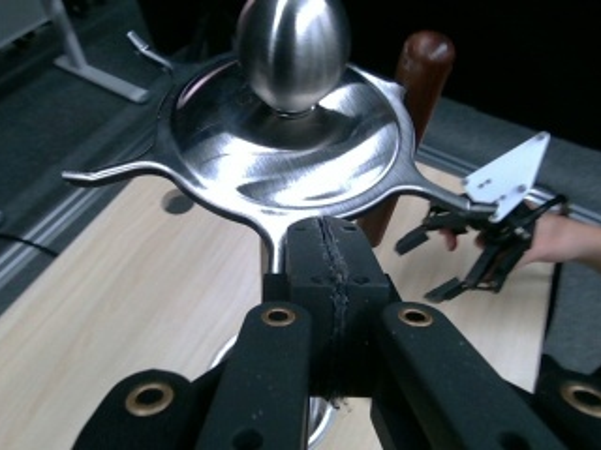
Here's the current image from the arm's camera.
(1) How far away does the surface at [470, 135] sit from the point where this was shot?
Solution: 1.61 m
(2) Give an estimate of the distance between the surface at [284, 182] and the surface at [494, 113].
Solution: 1.55 m
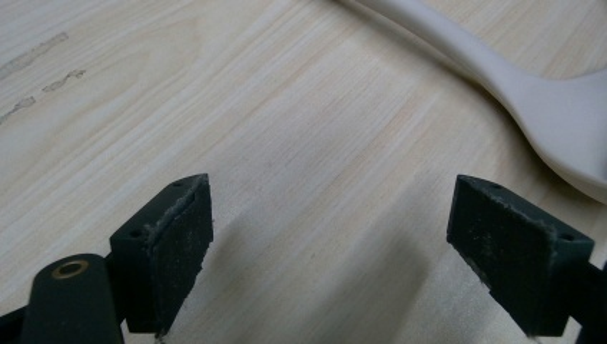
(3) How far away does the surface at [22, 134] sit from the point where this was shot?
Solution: 0.13 m
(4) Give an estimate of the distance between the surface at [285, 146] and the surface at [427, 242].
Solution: 0.07 m
